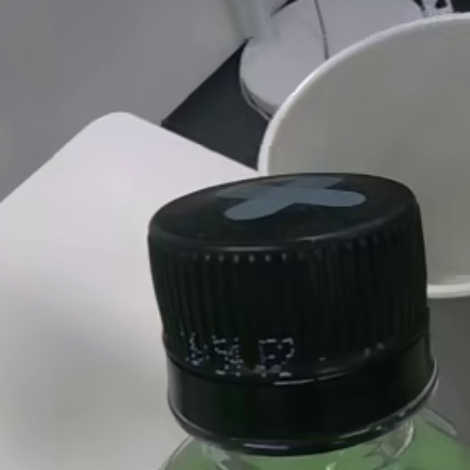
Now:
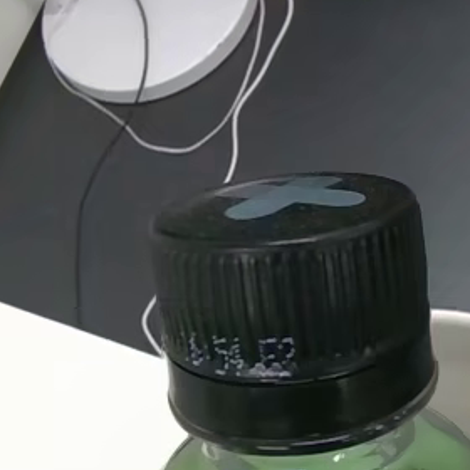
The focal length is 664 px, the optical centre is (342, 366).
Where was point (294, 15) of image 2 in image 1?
hidden
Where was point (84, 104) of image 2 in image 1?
[259, 117]
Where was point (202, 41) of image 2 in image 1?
hidden
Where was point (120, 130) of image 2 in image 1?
hidden
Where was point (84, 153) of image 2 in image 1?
[246, 151]
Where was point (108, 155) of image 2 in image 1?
hidden
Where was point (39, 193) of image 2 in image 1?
hidden
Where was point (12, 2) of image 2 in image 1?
[226, 29]
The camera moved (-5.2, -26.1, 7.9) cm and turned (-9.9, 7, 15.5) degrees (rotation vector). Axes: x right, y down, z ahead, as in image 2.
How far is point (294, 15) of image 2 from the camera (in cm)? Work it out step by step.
In image 1: hidden, so can't triangulate
Depth ≈ 155.9 cm
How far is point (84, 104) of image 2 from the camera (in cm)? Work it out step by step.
In image 1: (259, 117)
Lens distortion: small
Without the rotation = (259, 117) rotated by (9.9, -7, -15.5) degrees = (77, 14)
Shift in y = 14 - 104 = -90 px
Pixels from centre = 14 - 366 = -352 px
Depth = (focal length * move down - pixels from centre * move ahead) / shift = (664 * (-26.1) - (-352) * 7.9) / (-90) = (-17330.4 - (-2780.8)) / (-90) = -14549.6 / (-90) = 161.7 cm
